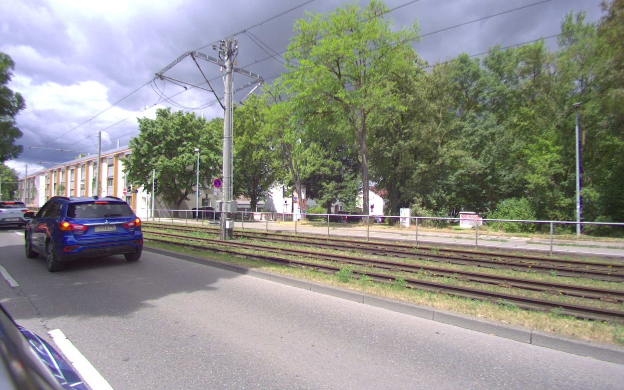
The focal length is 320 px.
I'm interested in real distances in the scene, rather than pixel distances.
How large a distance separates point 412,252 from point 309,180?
88.4ft

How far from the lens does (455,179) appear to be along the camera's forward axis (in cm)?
2192

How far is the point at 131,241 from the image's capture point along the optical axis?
6976 millimetres

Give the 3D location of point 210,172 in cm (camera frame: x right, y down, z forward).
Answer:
(-1085, -234, 3624)

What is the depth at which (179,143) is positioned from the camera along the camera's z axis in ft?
125

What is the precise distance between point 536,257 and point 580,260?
113 centimetres

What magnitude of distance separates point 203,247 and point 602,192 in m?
18.8

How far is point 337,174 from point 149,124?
20.5 m

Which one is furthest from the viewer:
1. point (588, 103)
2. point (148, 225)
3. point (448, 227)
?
point (448, 227)

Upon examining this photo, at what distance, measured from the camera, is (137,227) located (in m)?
7.08

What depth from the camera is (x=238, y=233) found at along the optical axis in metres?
16.9

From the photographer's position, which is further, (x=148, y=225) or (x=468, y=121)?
(x=468, y=121)

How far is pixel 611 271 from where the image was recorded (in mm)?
7658

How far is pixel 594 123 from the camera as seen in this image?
690 inches

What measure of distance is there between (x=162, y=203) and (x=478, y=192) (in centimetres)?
3359

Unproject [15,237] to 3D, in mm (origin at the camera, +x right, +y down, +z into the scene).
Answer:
(-13398, 1945, 14891)

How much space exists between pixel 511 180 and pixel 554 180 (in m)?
5.36

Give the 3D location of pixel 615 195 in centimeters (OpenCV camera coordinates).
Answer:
(1557, 8, 1639)

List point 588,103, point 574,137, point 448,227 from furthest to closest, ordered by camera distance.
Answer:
point 448,227, point 574,137, point 588,103

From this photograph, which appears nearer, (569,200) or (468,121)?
(569,200)

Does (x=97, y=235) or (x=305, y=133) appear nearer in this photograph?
(x=97, y=235)

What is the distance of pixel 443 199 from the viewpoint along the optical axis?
2166cm

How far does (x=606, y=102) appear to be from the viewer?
15.0 m
